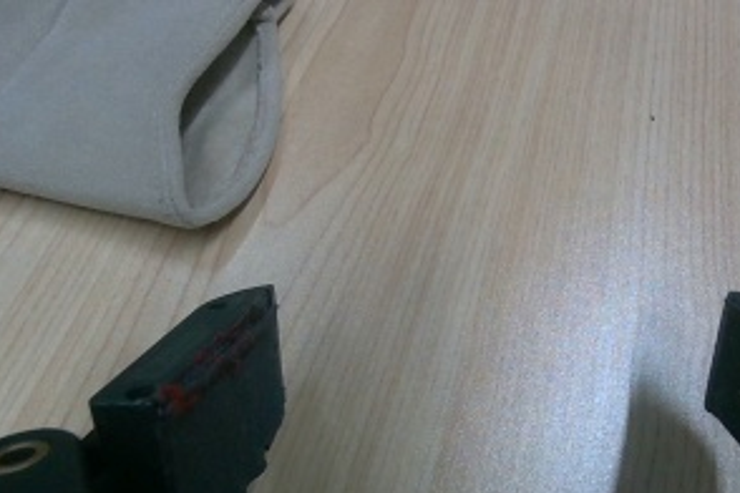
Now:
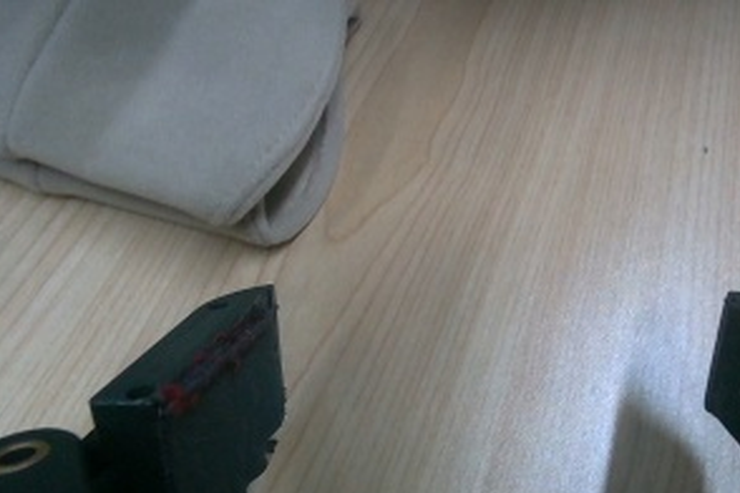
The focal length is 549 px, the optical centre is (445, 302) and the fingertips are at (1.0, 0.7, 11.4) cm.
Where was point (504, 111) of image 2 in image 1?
[447, 87]
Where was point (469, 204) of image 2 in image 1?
[413, 183]
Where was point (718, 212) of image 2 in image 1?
[666, 180]
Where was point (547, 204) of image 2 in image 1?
[493, 179]
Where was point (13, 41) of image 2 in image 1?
out of view
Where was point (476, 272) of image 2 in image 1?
[422, 252]
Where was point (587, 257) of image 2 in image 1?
[536, 231]
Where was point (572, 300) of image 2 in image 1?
[520, 275]
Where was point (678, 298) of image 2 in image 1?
[628, 268]
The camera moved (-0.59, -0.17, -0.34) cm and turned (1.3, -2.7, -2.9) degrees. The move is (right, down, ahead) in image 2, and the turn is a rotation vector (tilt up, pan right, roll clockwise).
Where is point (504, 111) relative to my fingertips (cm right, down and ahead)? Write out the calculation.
Match in image 1: (447, 87)
Lens distortion: small
Corrected for the turn = (447, 87) rotated by (-1.3, 2.7, 2.9) degrees = (483, 102)
Parallax in x = 483 - 504 = -21 px
Pixels from centre = 483 - 445 = 38 px
Depth = (focal length · move right - pixels from centre · move ahead) / parallax = (549 · (-0.59) - 38 · (-0.34)) / (-21) = (-323.91 - (-12.92)) / (-21) = -310.99 / (-21) = 14.8 cm
Right of the camera = (x - centre x) · depth / focal length = (504 - 445) · 14.8 / 549 = 1.6 cm
Down from the camera = (y - centre y) · depth / focal length = (111 - 302) · 14.8 / 549 = -5.1 cm
Offset = (right, down, depth) - fingertips = (1.6, -5.1, 14.8) - (1.0, 0.7, 11.4) = (0.6, -5.8, 3.4) cm
Would closing now pinch that exact spot? no
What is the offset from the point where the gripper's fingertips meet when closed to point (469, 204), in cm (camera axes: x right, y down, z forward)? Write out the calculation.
Match in image 1: (413, 183)
Lens distortion: small
Corrected for the turn = (413, 183) rotated by (-1.3, 2.7, 2.9) degrees = (445, 195)
Parallax in x = 445 - 469 = -24 px
Pixels from centre = 445 - 445 = 0 px
Depth = (focal length · move right - pixels from centre · move ahead) / parallax = (549 · (-0.59) - 0 · (-0.34)) / (-24) = (-323.91 - 0) / (-24) = -323.91 / (-24) = 13.5 cm
Right of the camera = (x - centre x) · depth / focal length = (469 - 445) · 13.5 / 549 = 0.6 cm
Down from the camera = (y - centre y) · depth / focal length = (204 - 302) · 13.5 / 549 = -2.4 cm
Offset = (right, down, depth) - fingertips = (0.6, -2.4, 13.5) - (1.0, 0.7, 11.4) = (-0.4, -3.1, 2.1) cm
Would closing now pinch that exact spot? no
